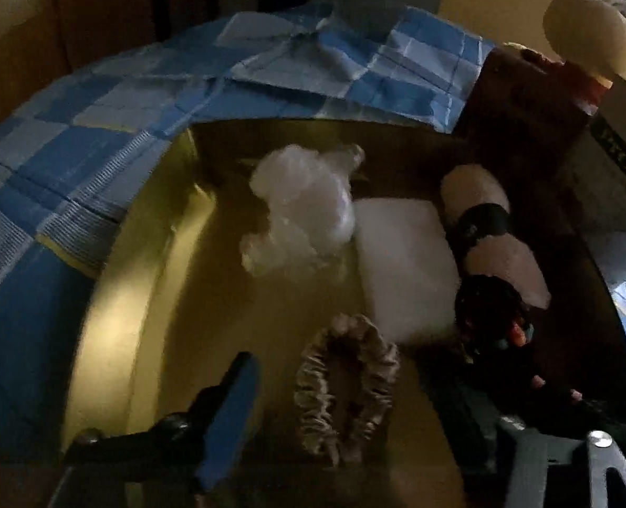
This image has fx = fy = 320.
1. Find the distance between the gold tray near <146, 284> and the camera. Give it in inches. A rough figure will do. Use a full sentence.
The gold tray near <146, 284> is at a depth of 7 inches.
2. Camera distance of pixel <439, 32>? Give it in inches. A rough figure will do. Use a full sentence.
Pixel <439, 32> is at a depth of 20 inches.
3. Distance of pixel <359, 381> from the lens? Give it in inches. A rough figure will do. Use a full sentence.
Judging by eye, pixel <359, 381> is 6 inches from the camera.
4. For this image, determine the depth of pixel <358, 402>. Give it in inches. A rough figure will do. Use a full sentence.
The distance between the lens and pixel <358, 402> is 6 inches.
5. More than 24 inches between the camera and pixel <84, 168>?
No
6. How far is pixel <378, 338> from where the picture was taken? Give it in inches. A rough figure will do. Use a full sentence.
The distance between the camera and pixel <378, 338> comes out to 6 inches.
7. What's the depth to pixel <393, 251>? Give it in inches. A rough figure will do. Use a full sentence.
Measured from the camera, pixel <393, 251> is 7 inches away.
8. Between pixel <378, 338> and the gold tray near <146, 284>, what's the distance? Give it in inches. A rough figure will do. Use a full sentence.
The segment joining pixel <378, 338> and the gold tray near <146, 284> has a length of 5 inches.
